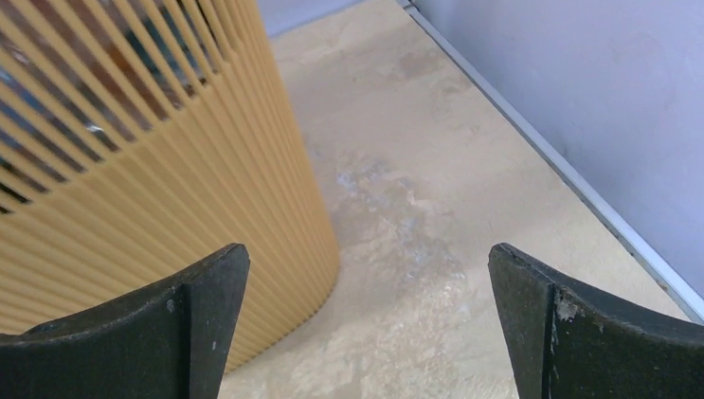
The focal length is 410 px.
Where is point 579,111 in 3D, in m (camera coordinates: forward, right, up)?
(0.339, 0.194, 0.075)

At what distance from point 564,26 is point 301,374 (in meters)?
0.330

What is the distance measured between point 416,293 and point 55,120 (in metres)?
0.225

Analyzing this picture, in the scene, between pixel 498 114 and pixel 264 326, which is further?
pixel 498 114

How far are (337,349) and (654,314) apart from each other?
0.723ft

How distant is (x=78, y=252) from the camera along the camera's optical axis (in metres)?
0.158

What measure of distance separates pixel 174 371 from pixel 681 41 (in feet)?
1.005

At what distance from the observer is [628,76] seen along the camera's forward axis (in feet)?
0.918

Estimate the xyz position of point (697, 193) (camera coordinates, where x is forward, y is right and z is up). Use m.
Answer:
(0.254, 0.227, 0.004)

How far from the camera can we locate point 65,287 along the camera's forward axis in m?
0.162

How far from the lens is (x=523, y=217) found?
30.2 centimetres

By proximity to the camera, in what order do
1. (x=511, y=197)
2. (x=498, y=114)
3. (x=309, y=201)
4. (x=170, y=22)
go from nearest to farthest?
(x=170, y=22) → (x=309, y=201) → (x=511, y=197) → (x=498, y=114)

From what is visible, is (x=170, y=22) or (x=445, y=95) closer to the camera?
(x=170, y=22)

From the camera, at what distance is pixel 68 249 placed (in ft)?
0.509

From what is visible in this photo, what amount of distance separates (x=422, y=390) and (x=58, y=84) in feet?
0.771

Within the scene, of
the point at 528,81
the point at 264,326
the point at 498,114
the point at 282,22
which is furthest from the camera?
the point at 282,22

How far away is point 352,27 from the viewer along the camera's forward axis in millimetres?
488

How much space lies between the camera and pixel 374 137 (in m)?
0.379

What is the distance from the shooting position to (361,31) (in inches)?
18.95

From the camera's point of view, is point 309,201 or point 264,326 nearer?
point 309,201

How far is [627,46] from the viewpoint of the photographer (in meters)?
0.271

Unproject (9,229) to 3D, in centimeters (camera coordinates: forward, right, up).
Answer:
(14.2, -11.5, -1.0)

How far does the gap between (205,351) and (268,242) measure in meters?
0.102
